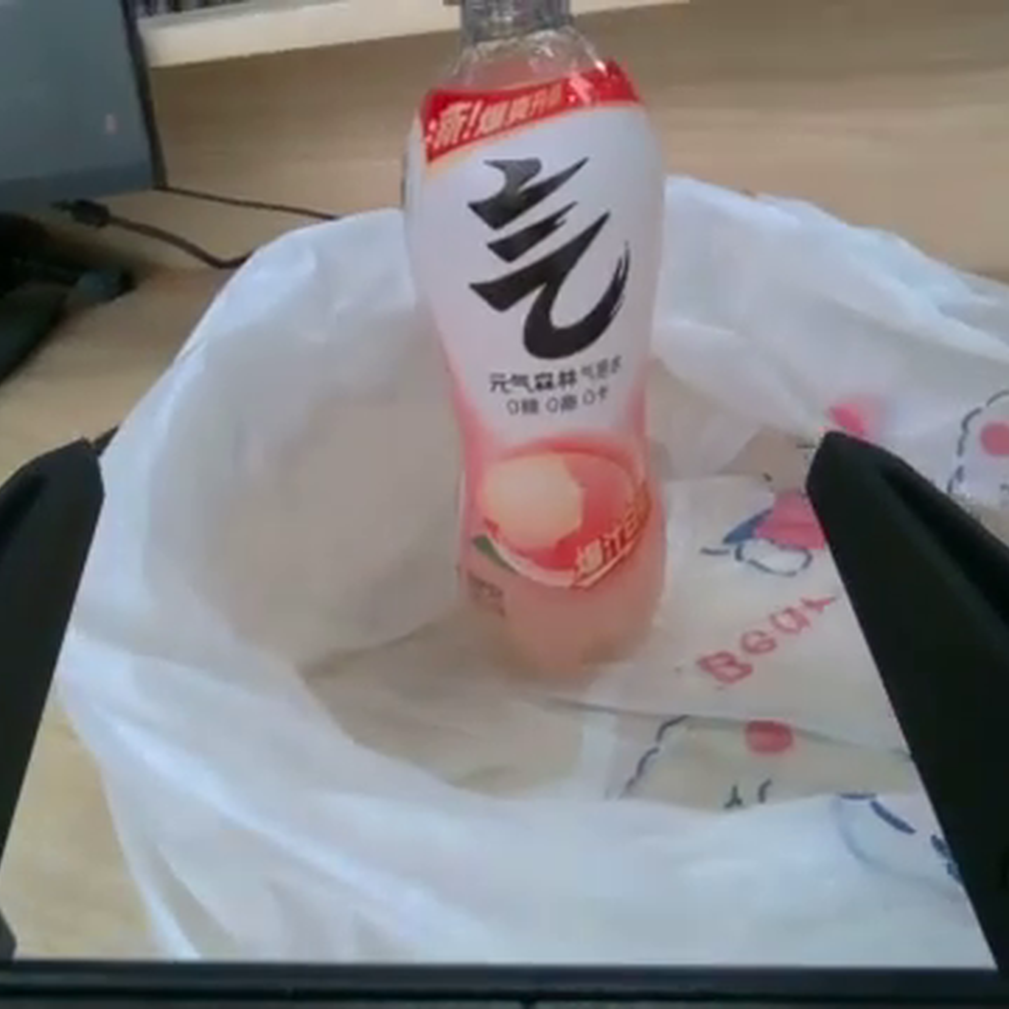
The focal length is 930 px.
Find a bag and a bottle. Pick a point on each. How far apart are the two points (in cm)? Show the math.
Bag: at (388, 808), depth ≈ 20.6 cm
Bottle: at (531, 158), depth ≈ 20.8 cm
Difference in the image plane ≈ 15.0 cm
Depth difference = 20.8 - 20.6 = 0.2 cm
Total distance = sqrt(difference in the image plane^2 + depth difference^2) = sqrt(15.0^2 + 0.2^2) = 15.0 cm
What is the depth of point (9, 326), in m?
0.626
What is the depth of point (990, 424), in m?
0.296
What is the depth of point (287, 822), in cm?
19.2
